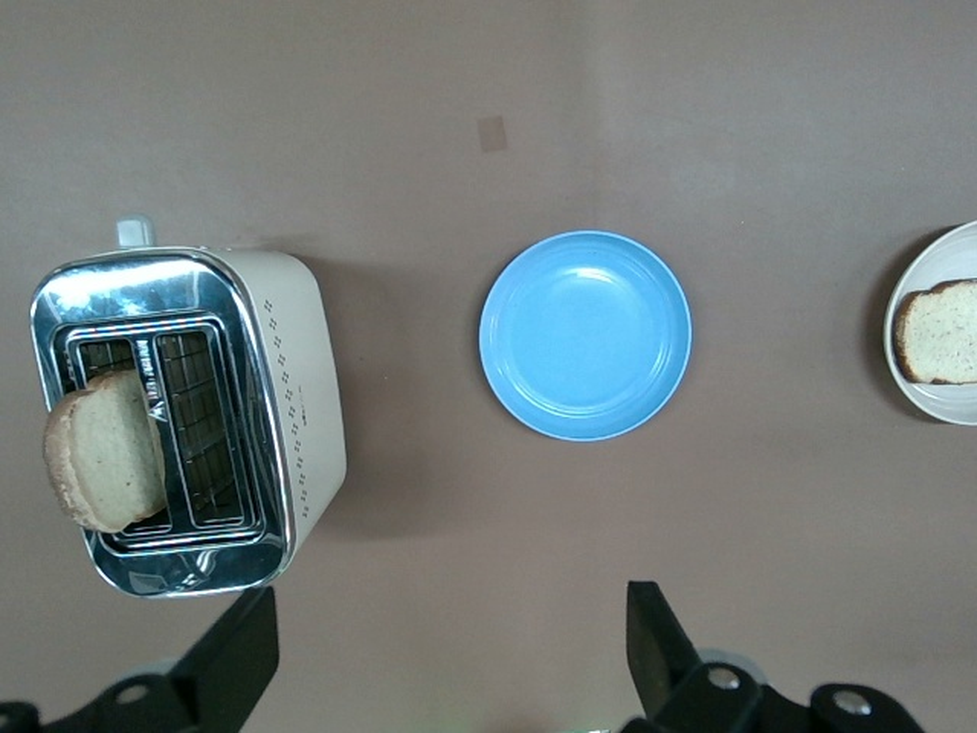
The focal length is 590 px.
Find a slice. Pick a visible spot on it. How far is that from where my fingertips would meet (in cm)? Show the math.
Where the fingertips would meet: at (456, 596), depth: about 16.4 cm
Slice: at (103, 454), depth: about 38.3 cm
Ahead = object depth - fingertip depth = 38.3 - 16.4 = 21.9 cm
Right of the fingertips: about -24.4 cm
Down from the fingertips: about -0.9 cm
Total distance = sqrt(ahead^2 + right^2 + down^2) = sqrt(21.9^2 + (-24.4)^2 + (-0.9)^2) = 32.8 cm
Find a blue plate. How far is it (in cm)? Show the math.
Location: (585, 335)
Edge pixels: (480, 335), (690, 335)
Size in the image = 690 - 480 = 210 px
True size: about 19.9 cm
Distance from the camera = focal length * true size / size in the image = 590 * 19.9 / 210 = 55.9 cm
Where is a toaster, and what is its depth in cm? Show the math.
Location: (222, 332)
Edge pixels: (164, 247), (227, 589)
Size in the image = sqrt((227 - 164)^2 + (589 - 247)^2) = 348 px
True size: about 24.2 cm
Distance from the camera = focal length * true size / size in the image = 590 * 24.2 / 348 = 41.0 cm
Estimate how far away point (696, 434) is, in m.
0.59
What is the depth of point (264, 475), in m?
0.41
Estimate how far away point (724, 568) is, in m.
0.62
